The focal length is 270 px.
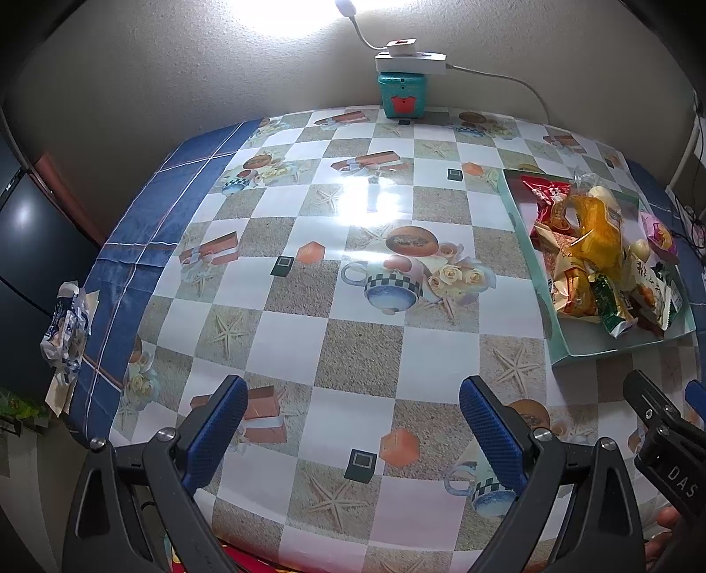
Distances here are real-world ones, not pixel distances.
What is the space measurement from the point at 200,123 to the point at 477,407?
2.515 feet

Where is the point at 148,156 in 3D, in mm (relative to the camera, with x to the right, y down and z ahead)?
(-637, -458, 573)

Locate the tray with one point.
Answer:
[618,351]

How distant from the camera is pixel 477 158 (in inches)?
12.55

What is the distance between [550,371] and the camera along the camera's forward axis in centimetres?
18.5

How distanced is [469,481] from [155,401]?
30.6 centimetres

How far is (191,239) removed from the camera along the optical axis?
323 millimetres

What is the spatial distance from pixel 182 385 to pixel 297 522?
169 millimetres

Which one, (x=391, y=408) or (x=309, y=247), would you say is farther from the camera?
(x=309, y=247)

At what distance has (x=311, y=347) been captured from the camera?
22.9cm

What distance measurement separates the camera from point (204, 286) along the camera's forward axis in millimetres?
279

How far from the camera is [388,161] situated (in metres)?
0.33

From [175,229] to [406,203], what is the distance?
1.109ft

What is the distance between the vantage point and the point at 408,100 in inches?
14.07

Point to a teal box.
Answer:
[402, 95]

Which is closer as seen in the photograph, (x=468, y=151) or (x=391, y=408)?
(x=391, y=408)

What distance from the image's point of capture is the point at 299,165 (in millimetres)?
359

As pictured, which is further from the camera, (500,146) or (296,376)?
(500,146)

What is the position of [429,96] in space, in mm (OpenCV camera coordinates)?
(149, -399, 396)
